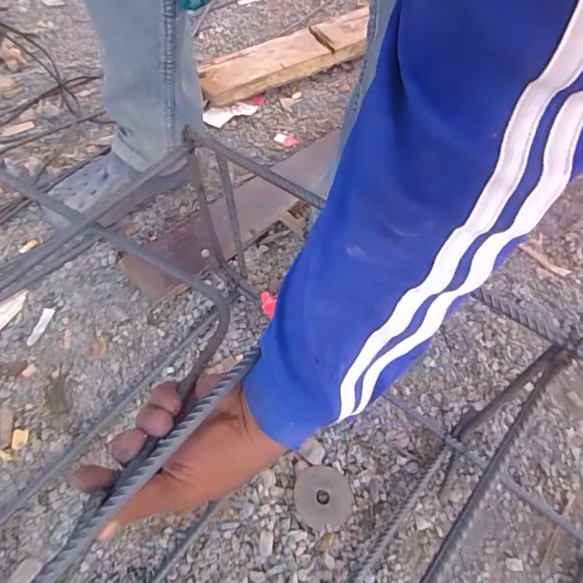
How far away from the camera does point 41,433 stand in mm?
544

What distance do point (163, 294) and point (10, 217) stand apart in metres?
0.30

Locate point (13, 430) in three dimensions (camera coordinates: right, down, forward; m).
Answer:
(-0.329, 0.164, 0.542)

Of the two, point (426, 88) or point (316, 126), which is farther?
point (316, 126)

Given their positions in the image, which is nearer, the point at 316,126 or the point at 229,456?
the point at 229,456

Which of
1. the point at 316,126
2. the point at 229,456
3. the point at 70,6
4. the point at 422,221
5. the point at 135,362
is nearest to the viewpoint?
the point at 422,221

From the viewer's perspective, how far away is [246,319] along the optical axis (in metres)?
0.64

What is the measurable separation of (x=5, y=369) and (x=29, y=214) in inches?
10.48

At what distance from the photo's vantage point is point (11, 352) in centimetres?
60.3

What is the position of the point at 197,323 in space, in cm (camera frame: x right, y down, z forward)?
(-12.9, 4.5, 63.0)

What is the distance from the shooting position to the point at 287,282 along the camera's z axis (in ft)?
0.94

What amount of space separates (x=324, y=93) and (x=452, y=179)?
832mm

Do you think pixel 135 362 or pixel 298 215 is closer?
pixel 135 362

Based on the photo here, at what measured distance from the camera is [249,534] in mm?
492

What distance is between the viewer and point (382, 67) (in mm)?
203

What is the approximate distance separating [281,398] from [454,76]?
0.19m

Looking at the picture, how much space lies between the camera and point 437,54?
0.537 feet

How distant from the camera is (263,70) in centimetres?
88.9

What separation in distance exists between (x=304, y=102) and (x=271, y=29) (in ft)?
1.02

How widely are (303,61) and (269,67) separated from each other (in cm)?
7.8

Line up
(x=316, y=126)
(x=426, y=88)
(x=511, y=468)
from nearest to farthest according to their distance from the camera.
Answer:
(x=426, y=88)
(x=511, y=468)
(x=316, y=126)

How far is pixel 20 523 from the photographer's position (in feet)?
1.60

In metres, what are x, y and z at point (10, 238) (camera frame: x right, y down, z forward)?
(-0.430, -0.081, 0.702)
